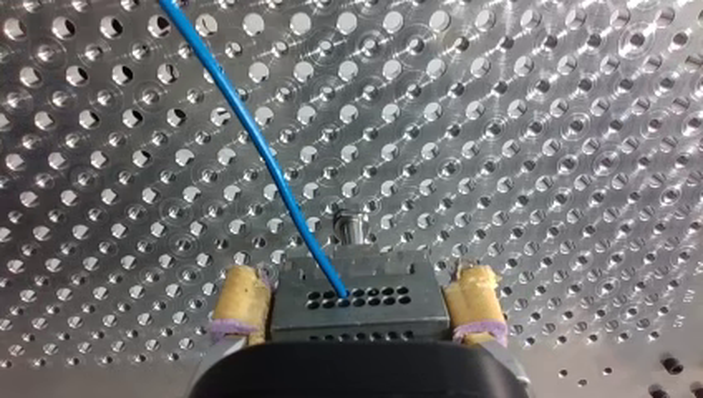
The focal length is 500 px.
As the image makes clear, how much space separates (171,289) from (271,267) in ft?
0.193

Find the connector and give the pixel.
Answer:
(355, 307)

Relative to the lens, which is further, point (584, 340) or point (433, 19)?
point (584, 340)

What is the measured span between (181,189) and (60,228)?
2.65 inches

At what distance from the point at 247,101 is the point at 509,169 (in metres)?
0.133

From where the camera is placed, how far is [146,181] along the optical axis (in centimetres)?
24.7

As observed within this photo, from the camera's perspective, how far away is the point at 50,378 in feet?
1.010

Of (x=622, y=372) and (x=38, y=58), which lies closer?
(x=38, y=58)

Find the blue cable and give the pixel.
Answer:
(264, 156)

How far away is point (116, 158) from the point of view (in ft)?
0.787

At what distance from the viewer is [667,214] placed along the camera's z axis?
0.888 ft

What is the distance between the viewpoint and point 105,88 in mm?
224

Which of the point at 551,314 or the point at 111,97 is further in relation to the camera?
the point at 551,314

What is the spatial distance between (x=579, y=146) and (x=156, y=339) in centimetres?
25.7

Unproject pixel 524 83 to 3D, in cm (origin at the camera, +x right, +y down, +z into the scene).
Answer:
(7.9, -6.0, 23.1)

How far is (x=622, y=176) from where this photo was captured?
25.9 centimetres

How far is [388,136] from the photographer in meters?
0.241

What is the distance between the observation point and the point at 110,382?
0.311 metres

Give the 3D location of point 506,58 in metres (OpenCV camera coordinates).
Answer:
(0.069, -0.069, 0.225)
